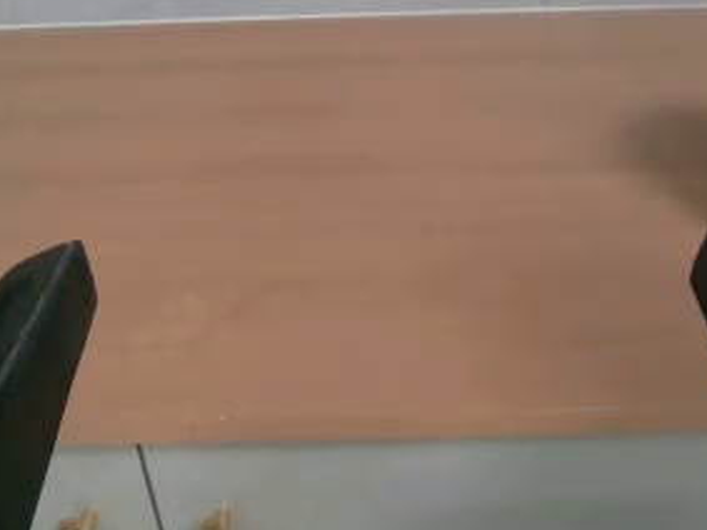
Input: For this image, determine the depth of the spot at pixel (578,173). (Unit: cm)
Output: 60 cm
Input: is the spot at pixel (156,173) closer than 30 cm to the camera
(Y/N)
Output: N
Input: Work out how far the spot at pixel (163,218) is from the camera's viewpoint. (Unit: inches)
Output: 22 in
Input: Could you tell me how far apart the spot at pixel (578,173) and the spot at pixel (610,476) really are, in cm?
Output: 24 cm
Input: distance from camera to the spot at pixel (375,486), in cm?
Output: 43 cm
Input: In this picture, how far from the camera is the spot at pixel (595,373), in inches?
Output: 17 in
